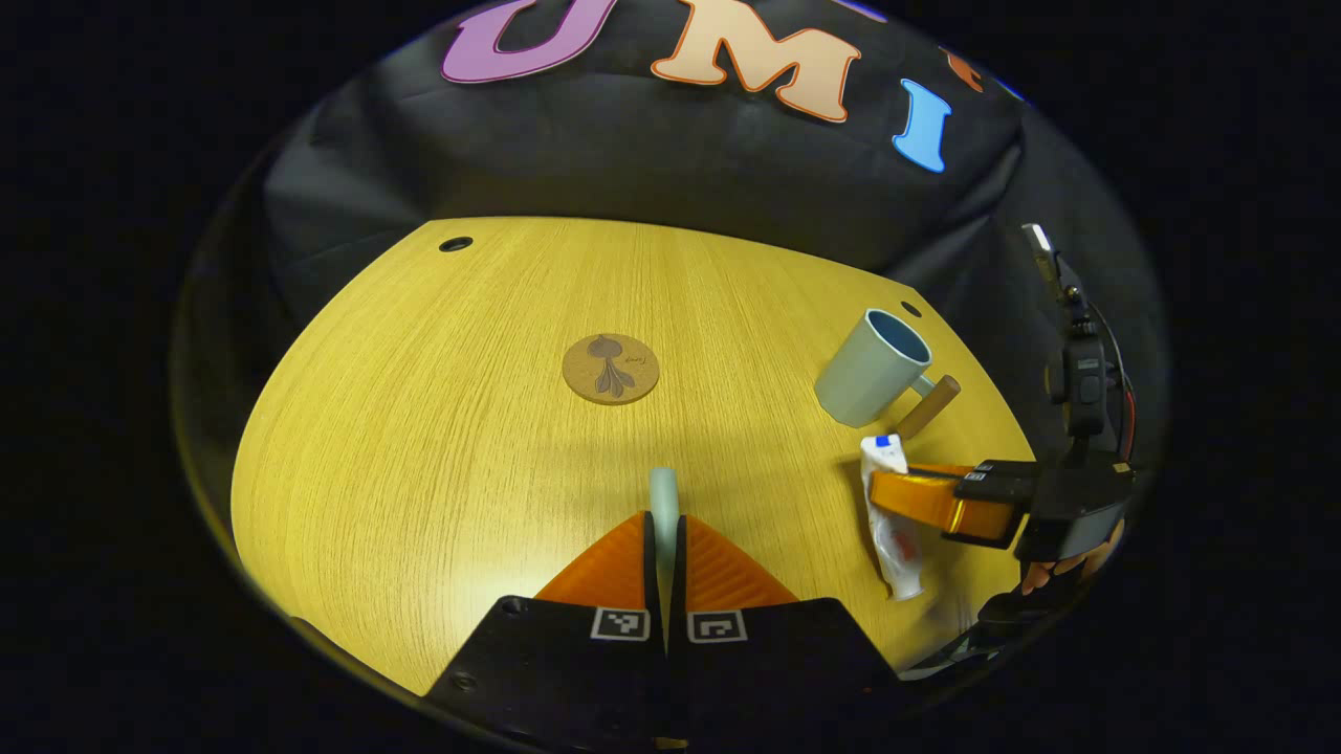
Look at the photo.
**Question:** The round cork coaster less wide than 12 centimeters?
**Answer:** Yes

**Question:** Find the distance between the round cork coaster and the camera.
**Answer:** 26.8 centimeters

